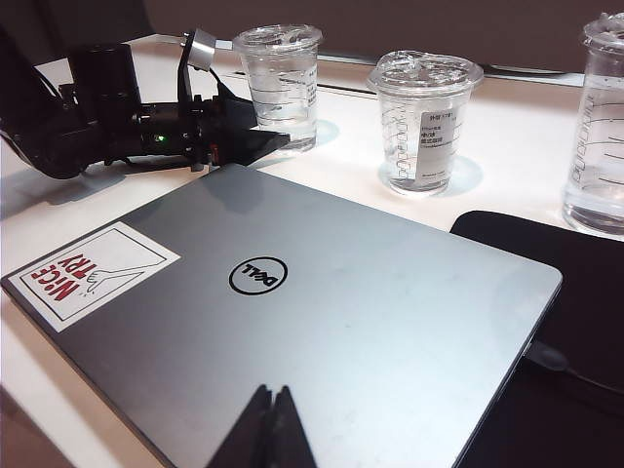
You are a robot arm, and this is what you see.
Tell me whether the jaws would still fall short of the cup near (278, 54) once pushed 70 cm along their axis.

no

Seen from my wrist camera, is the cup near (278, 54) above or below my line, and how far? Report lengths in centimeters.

Looks like 0.3 cm up.

